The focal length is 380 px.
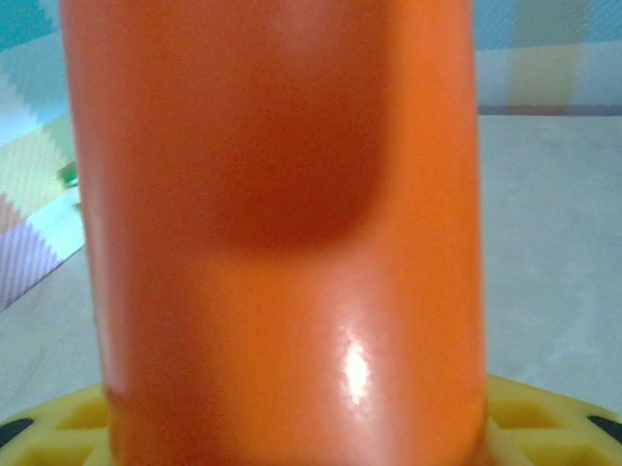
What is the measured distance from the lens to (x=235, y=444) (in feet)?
0.159

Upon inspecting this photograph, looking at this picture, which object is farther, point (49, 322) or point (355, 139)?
point (49, 322)

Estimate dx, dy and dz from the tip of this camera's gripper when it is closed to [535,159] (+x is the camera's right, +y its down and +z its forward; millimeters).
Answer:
(285, -128, 376)

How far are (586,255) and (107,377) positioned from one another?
0.402 m

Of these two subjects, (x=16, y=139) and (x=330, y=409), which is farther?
(x=16, y=139)

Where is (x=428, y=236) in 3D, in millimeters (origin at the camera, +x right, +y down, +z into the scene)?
(16, 0, 51)

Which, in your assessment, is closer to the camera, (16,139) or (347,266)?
(347,266)

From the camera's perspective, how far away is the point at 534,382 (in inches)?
10.64

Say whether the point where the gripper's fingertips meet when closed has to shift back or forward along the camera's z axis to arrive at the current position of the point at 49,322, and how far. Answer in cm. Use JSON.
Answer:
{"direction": "forward", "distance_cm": 35.2}

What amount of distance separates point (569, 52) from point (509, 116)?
10.8cm

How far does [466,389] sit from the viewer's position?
0.055 metres

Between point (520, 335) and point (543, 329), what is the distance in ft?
0.061

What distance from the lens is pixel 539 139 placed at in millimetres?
500

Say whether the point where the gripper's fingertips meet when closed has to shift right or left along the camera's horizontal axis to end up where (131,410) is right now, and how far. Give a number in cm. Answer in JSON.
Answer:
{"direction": "left", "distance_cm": 2.5}

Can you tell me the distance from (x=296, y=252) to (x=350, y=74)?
0.023 metres

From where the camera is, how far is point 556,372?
271 millimetres

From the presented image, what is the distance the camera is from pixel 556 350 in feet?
0.928

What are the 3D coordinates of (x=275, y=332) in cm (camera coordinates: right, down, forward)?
(-0.4, 1.2, 4.8)

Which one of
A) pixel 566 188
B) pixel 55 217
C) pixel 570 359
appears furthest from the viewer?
pixel 55 217

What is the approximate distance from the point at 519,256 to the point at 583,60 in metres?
0.364

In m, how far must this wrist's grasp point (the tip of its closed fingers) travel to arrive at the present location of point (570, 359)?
0.272

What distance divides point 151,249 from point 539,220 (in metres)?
0.427

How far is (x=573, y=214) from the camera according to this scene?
0.384 metres

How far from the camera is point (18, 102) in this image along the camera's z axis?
18.51 inches

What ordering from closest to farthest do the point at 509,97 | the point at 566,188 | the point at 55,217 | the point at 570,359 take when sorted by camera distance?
the point at 570,359
the point at 566,188
the point at 55,217
the point at 509,97

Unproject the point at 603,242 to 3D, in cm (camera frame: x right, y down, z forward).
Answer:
(27.5, 0.7, 34.9)

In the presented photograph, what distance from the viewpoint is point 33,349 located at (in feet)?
1.364
